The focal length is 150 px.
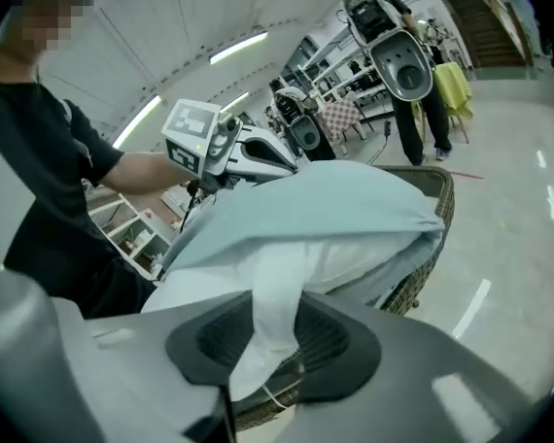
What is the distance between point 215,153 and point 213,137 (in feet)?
0.072

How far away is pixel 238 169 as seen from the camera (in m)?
0.195

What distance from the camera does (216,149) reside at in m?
0.183

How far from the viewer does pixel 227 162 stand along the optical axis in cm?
19.5

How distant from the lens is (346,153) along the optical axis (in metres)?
2.078

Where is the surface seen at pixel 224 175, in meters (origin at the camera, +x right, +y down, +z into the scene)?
(-0.081, -0.071, 0.211)

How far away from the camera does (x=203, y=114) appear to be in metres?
0.157

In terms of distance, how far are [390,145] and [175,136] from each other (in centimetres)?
222.3

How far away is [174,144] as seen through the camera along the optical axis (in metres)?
0.149

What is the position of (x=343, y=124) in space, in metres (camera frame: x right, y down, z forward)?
(1.010, -1.459, 1.864)

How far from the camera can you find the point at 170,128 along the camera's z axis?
140mm

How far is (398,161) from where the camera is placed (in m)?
1.195

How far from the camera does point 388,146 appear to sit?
148.8 centimetres

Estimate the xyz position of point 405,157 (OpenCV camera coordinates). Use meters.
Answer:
(1.334, -0.653, 1.156)
